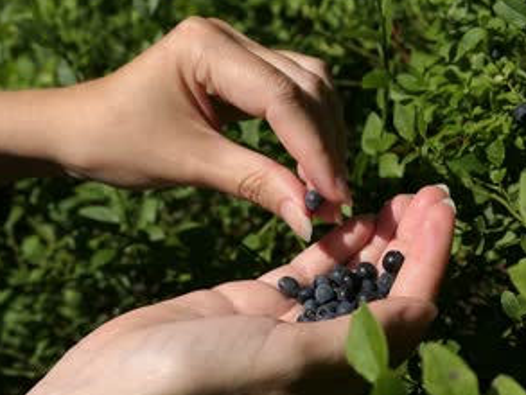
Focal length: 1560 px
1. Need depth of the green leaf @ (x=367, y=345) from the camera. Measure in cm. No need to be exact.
about 53 cm
